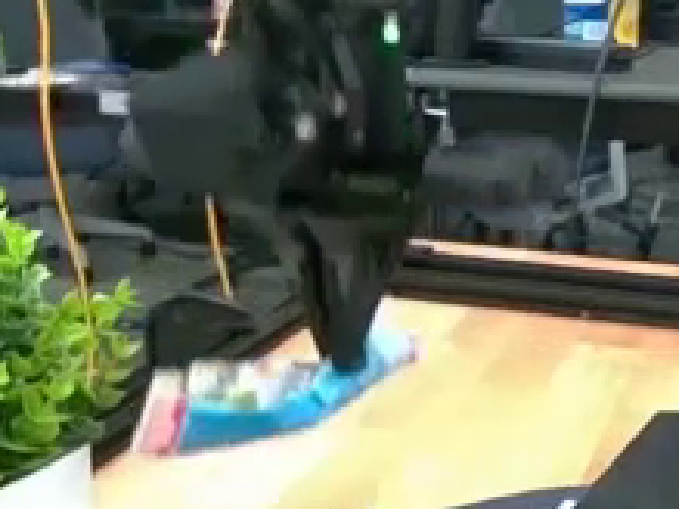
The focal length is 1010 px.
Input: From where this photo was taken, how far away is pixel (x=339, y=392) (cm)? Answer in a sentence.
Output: It's about 41.5 centimetres away.
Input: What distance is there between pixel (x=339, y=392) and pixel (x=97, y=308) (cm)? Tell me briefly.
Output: Best guess: 9.5 centimetres.
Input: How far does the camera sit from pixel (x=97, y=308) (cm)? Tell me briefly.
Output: 40.8 centimetres from the camera.
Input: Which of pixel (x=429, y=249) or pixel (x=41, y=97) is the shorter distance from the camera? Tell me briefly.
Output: Pixel (x=429, y=249), by the look of it.
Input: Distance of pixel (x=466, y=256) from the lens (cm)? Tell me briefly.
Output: Roughly 86.6 centimetres from the viewpoint.
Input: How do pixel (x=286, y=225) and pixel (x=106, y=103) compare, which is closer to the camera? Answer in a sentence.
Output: The nearer one is pixel (x=286, y=225).
